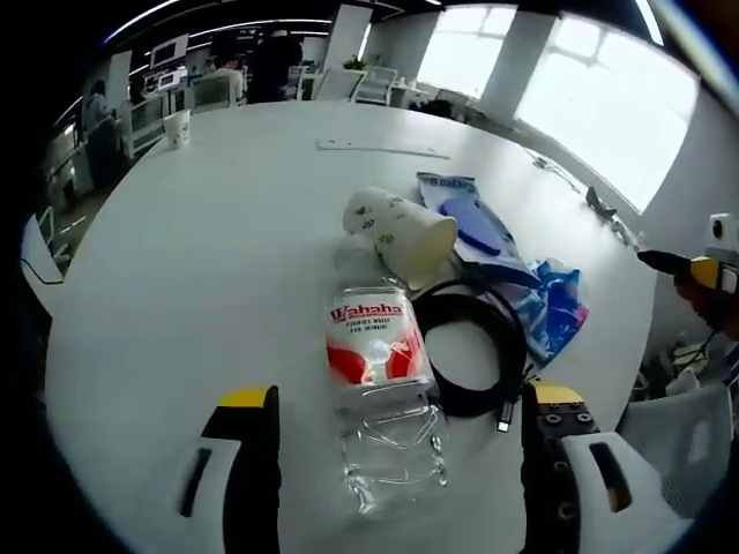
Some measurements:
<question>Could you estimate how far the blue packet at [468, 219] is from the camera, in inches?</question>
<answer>approximately 11.4 inches</answer>
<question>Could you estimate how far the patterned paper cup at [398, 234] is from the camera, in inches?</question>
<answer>approximately 7.0 inches</answer>
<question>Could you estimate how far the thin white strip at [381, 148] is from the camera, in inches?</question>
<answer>approximately 17.0 inches</answer>
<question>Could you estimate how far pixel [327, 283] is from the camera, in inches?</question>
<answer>approximately 7.7 inches</answer>
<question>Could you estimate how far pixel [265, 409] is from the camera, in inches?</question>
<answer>approximately 3.2 inches</answer>
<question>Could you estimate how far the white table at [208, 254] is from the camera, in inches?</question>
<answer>approximately 7.1 inches</answer>
